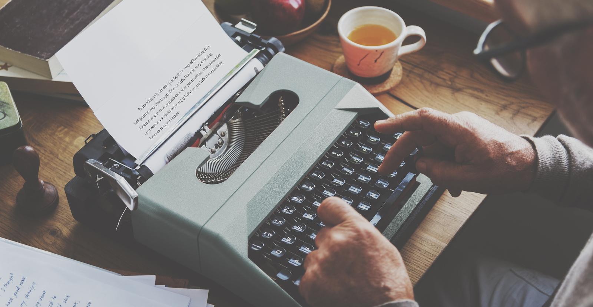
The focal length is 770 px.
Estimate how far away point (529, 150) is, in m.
0.877
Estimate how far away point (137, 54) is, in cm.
84.8
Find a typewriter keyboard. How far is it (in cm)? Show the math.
Pixel: (328, 182)
Edge pixels: (259, 266), (400, 134)
Apparent span = sqrt((400 - 259)**2 + (266 - 134)**2) = 193 px
Actual span ~ 21.9 cm
Depth = focal length * actual span / apparent span = 770 * 21.9 / 193 = 87.4 cm
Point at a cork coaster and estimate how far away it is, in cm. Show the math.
Pixel: (370, 81)
Edge pixels: (332, 69), (399, 83)
Apparent span = sqrt((399 - 332)**2 + (83 - 69)**2) = 68 px
Actual span ~ 9.5 cm
Depth = focal length * actual span / apparent span = 770 * 9.5 / 68 = 107.6 cm
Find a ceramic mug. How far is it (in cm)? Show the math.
Pixel: (376, 54)
Edge pixels: (342, 43), (425, 37)
Apparent span = sqrt((425 - 342)**2 + (43 - 37)**2) = 83 px
Actual span ~ 11.1 cm
Depth = focal length * actual span / apparent span = 770 * 11.1 / 83 = 103.0 cm
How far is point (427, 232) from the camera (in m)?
0.909
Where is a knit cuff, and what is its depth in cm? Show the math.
Pixel: (550, 167)
Edge pixels: (546, 135), (554, 200)
Apparent span = sqrt((554 - 546)**2 + (200 - 135)**2) = 65 px
Actual span ~ 7.4 cm
Depth = focal length * actual span / apparent span = 770 * 7.4 / 65 = 87.7 cm
